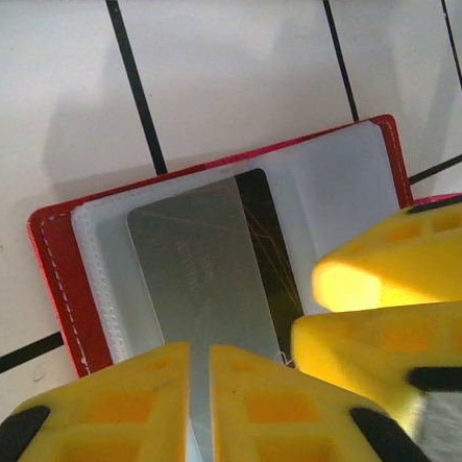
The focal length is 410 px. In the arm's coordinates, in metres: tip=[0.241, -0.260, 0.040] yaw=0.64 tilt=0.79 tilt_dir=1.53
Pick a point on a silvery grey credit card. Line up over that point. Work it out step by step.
Silvery grey credit card: at (194, 275)
Where the gripper would land: (156, 348)
Offset right in the image ≈ 0.011 m
Offset up in the image ≈ 0.020 m
Image right, in the arm's axes = (cos(yaw), sin(yaw)) = (cos(0.64), sin(0.64)) = (0.802, 0.597)
Image up, in the arm's axes = (-sin(yaw), cos(yaw)) = (-0.597, 0.802)
Move = offset right × image right + offset up × image up = 0.011 × (0.802, 0.597) + 0.020 × (-0.597, 0.802) = (-0.003, 0.023) m
Target = tip + move = (0.241, -0.260) + (-0.003, 0.023) = (0.238, -0.237) m
Distance to move = √((-0.003)² + 0.023²) = 0.023 m
Lined up before the move (within 0.02 m)? 0.023 ≥ 0.02, so no
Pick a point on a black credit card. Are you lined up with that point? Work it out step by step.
Black credit card: at (262, 233)
Where the gripper would land: (156, 348)
Offset right in the image ≈ 0.037 m
Offset up in the image ≈ 0.033 m
Image right, in the arm's axes = (cos(yaw), sin(yaw)) = (cos(0.64), sin(0.64)) = (0.802, 0.597)
Image up, in the arm's axes = (-sin(yaw), cos(yaw)) = (-0.597, 0.802)
Move = offset right × image right + offset up × image up = 0.037 × (0.802, 0.597) + 0.033 × (-0.597, 0.802) = (0.010, 0.049) m
Target = tip + move = (0.241, -0.260) + (0.010, 0.049) = (0.251, -0.211) m
Distance to move = √(0.010² + 0.049²) = 0.050 m
Lined up (within 0.02 m)? 0.050 ≥ 0.02, so no
